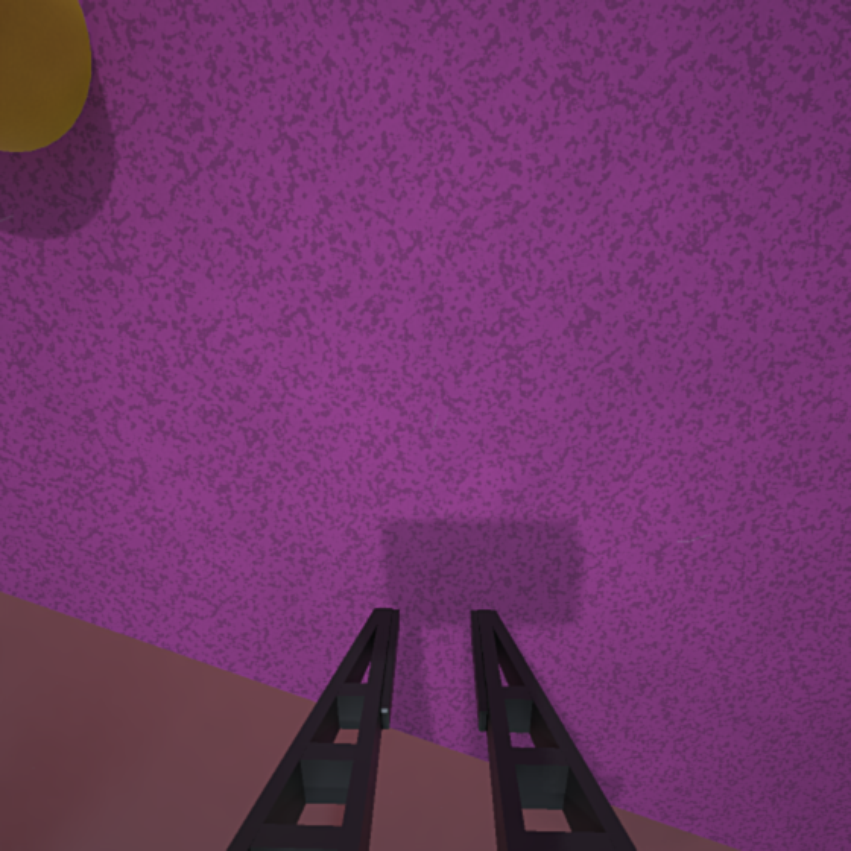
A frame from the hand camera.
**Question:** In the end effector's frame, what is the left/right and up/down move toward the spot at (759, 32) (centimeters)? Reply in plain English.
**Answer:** It needs 6.7 centimetres to the right and 12.9 centimetres up.

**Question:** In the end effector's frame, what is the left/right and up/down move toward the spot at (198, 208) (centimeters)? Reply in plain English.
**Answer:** It needs 5.7 centimetres to the left and 9.5 centimetres up.

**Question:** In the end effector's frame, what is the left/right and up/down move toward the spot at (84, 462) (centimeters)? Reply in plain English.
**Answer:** It needs 10.2 centimetres to the left and 2.8 centimetres up.

